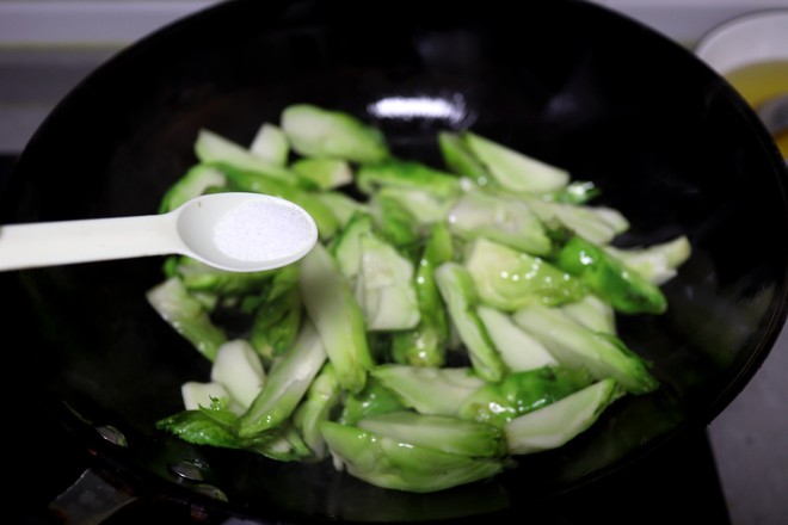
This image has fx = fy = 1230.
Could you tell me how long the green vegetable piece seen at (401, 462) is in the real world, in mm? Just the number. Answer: 65
